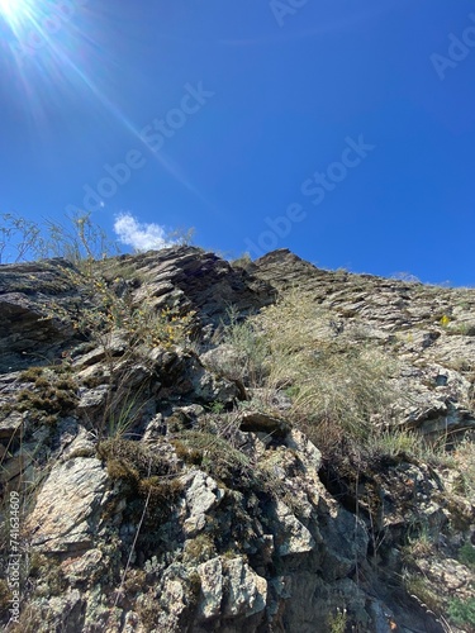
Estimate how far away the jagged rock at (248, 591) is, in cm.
182.2
